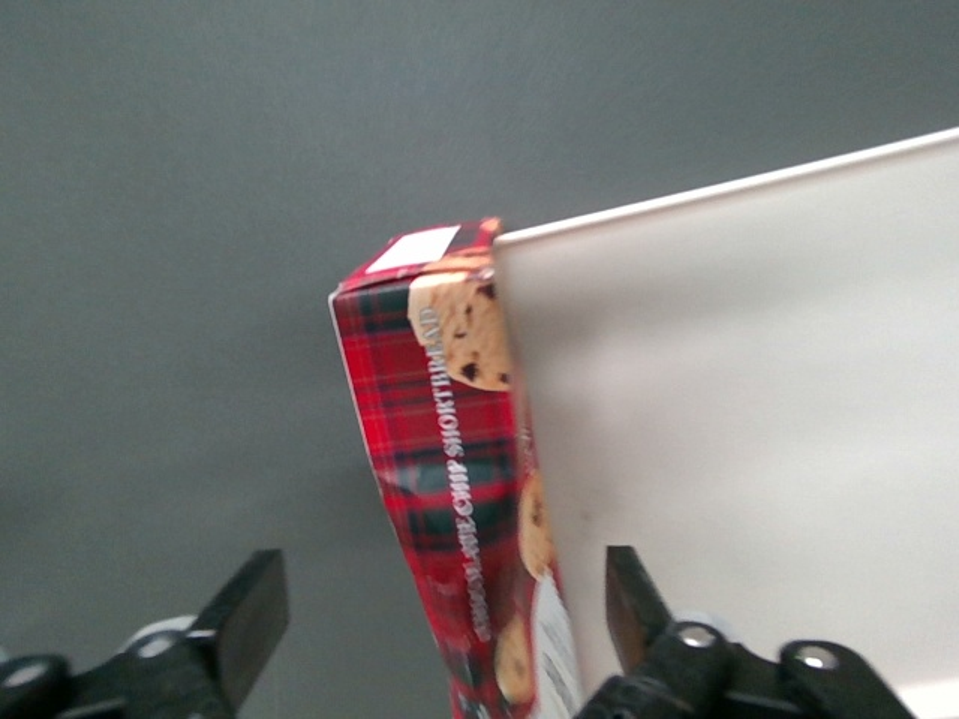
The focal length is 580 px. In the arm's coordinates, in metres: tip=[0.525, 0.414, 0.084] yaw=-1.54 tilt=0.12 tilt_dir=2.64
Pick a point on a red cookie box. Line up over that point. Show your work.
Red cookie box: pixel (457, 510)
Where the gripper would land: (440, 553)
Error right in the image ~ 0.008 m
Error up in the image ~ 0.025 m
Image right, in the arm's axes = (cos(yaw), sin(yaw)) = (cos(-1.54), sin(-1.54)) = (0.031, -1.000)
Image up, in the arm's axes = (-sin(yaw), cos(yaw)) = (1.000, 0.031)
Move = error right * image right + error up * image up = 0.008 * (0.031, -1.000) + 0.025 * (1.000, 0.031) = (0.025, -0.007) m
Goal = tip + move = (0.525, 0.414) + (0.025, -0.007) = (0.550, 0.407) m
Distance to move = sqrt(0.025**2 + (-0.007)**2) = 0.026 m
Lined up already (within 0.02 m)? 0.026 >= 0.02, so no
